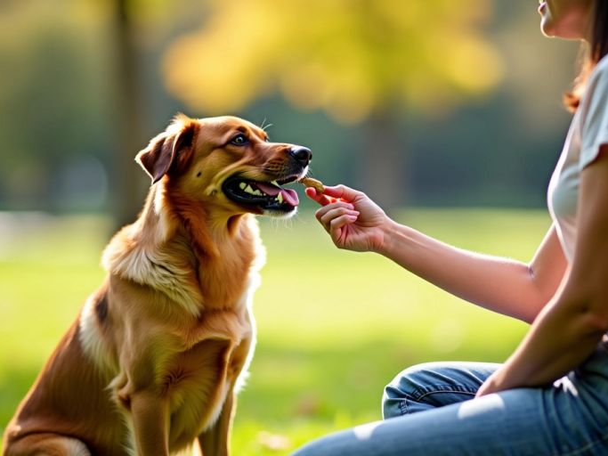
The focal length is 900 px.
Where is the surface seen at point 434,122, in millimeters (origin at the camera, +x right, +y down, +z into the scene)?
(6924, -5586, 47182)

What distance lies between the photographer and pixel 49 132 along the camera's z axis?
3985cm

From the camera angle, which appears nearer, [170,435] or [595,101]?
[595,101]

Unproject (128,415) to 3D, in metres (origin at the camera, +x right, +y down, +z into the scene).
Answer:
(-0.67, 0.72, 3.50)

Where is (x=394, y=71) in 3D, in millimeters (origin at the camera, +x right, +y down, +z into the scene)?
(2852, -4909, 28070)

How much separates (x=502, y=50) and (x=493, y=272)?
43256mm

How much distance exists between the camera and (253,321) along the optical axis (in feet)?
12.2

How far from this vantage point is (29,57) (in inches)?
1523

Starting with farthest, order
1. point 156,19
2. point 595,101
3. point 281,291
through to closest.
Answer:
point 156,19, point 281,291, point 595,101

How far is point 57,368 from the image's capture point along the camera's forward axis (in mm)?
3690

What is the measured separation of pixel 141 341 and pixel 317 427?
5.35ft

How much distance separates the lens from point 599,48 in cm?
227

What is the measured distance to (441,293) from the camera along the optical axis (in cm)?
1200

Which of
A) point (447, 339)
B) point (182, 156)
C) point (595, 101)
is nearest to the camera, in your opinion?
point (595, 101)

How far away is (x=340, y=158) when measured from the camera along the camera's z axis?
48.2 m

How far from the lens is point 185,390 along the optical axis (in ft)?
11.5

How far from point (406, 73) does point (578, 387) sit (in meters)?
26.7

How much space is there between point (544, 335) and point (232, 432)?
2.94m

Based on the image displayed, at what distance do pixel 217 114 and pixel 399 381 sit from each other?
2960 centimetres

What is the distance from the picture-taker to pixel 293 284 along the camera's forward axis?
1318 centimetres

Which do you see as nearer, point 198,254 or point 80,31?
point 198,254

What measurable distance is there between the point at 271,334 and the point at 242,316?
5594 millimetres
